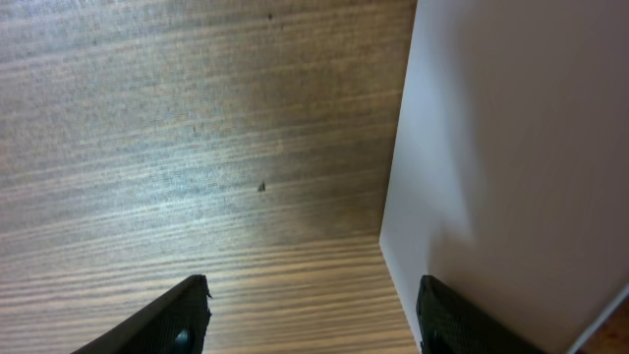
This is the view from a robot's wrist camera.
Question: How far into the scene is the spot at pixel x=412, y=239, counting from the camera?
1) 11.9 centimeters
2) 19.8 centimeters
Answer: 1

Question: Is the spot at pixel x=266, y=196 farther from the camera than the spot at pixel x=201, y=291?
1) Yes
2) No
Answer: 1

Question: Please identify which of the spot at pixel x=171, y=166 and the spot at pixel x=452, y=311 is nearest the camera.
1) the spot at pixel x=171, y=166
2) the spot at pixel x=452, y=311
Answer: 2

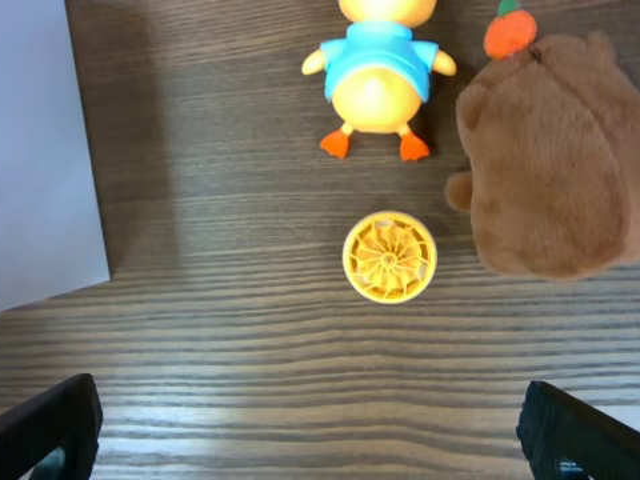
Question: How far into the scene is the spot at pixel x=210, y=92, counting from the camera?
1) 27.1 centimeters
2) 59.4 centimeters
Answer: 1

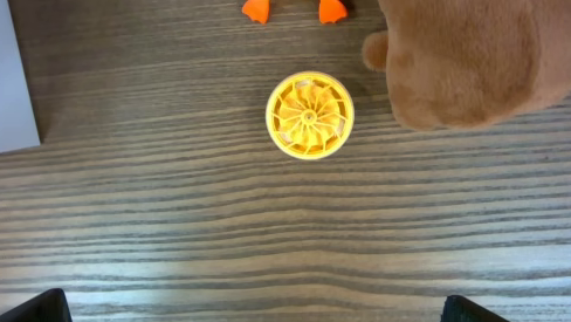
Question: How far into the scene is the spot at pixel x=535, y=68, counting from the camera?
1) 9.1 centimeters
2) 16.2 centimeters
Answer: 2

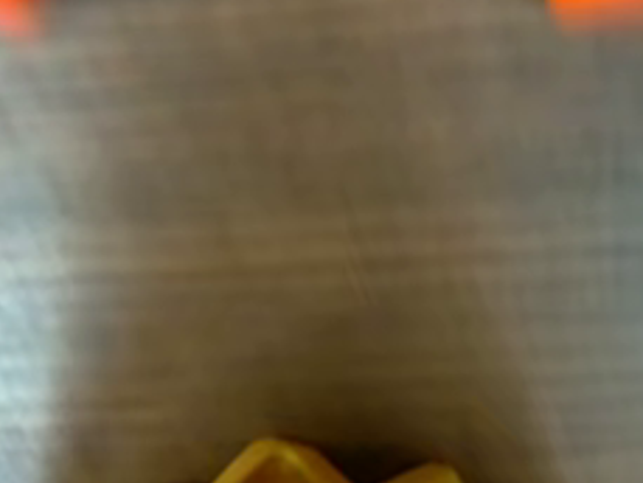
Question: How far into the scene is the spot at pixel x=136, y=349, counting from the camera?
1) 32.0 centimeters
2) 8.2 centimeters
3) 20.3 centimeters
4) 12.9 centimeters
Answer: 2

